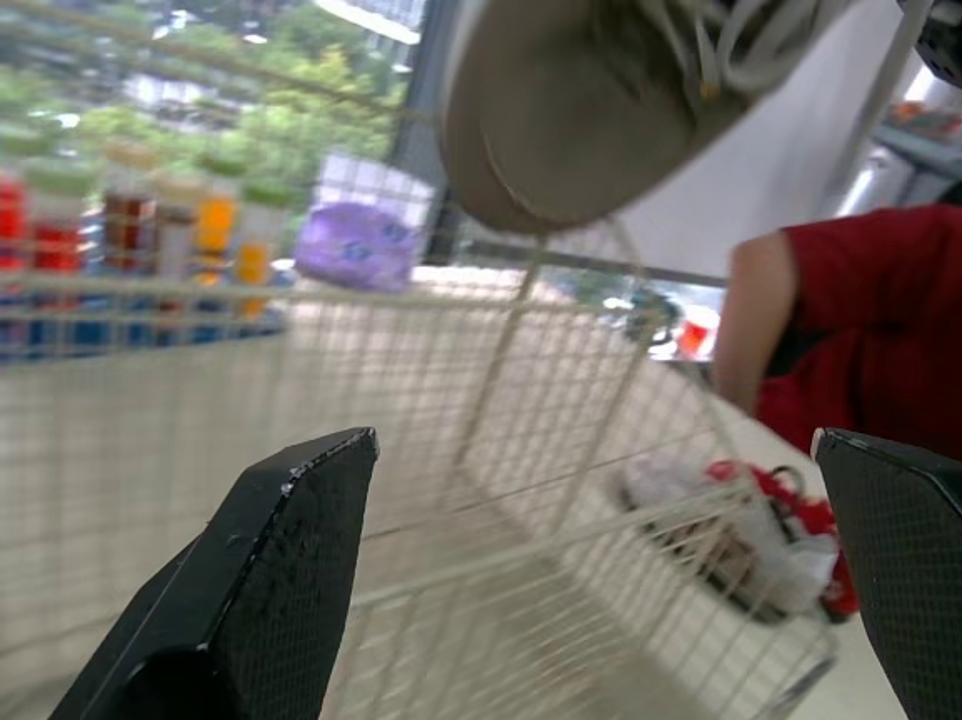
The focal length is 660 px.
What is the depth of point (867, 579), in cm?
8.8
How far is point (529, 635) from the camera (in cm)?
31.0
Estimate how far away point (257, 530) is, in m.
0.07
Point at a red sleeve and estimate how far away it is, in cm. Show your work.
Location: (931, 262)
Edge pixels: (925, 207), (928, 321)
Span in the image = sqrt((928 - 925)^2 + (321 - 207)^2) = 114 px
Actual span: about 14.7 cm
Depth = focal length * actual span / span in the image = 660 * 14.7 / 114 = 85.1 cm
